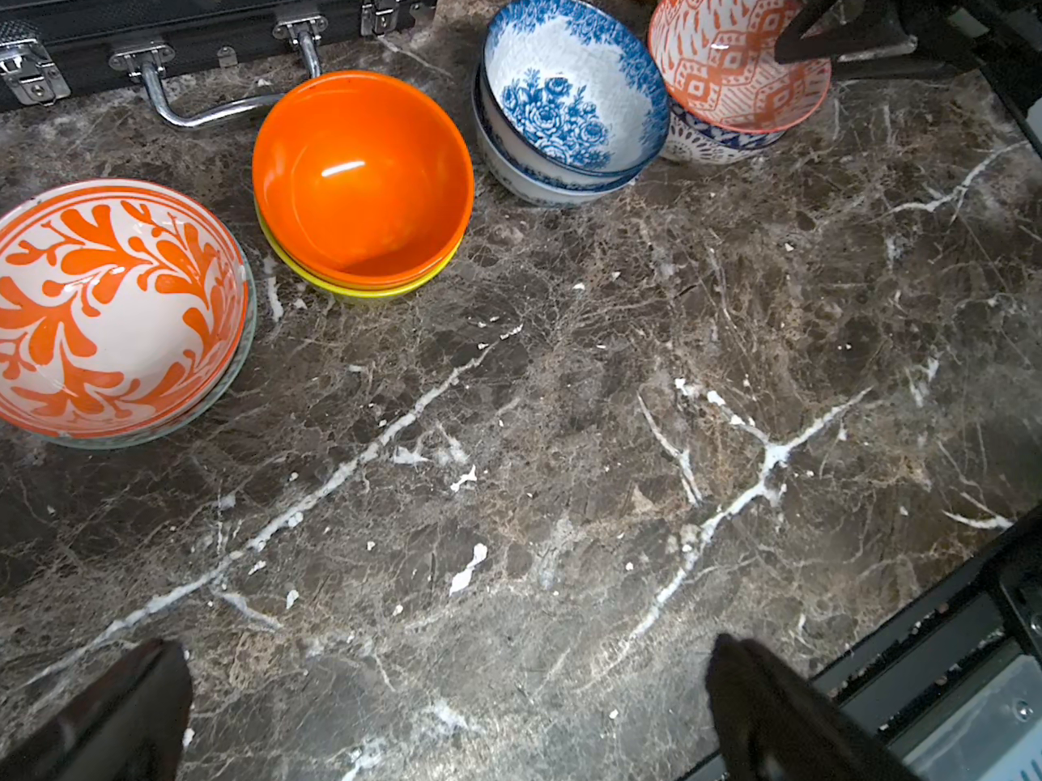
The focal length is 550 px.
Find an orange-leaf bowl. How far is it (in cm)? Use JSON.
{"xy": [97, 307], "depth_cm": 26.8}
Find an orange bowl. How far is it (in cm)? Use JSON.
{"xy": [362, 171], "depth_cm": 30.9}
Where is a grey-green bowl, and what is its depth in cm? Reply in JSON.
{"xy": [236, 366], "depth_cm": 24.3}
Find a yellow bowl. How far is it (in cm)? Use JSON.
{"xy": [355, 287], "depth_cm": 26.5}
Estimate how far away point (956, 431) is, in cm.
38.8
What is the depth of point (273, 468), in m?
0.289
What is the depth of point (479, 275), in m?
0.346
